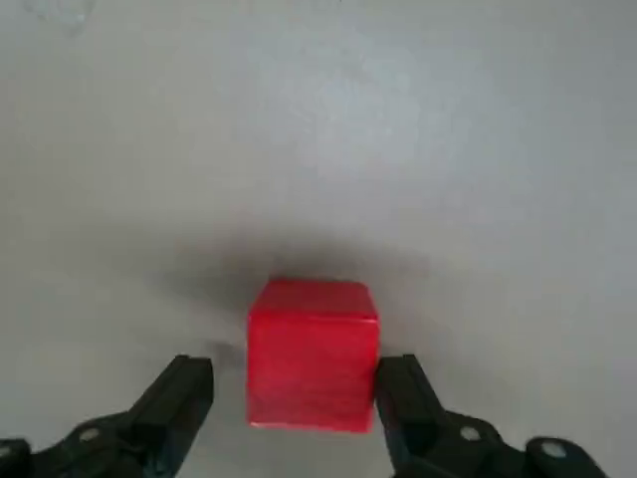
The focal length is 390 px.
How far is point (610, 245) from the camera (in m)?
0.182
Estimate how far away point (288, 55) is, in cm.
17.3
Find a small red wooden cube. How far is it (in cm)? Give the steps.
Position in the image: (313, 354)
Endpoints: (246, 352), (379, 358)
Size in the image = √((379 − 246)² + (358 − 352)²) = 133 px
Real size ≈ 4.7 cm
Depth = focal length × real size ÷ size in the image = 390 × 4.7 ÷ 133 = 13.8 cm
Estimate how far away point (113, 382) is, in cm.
19.4
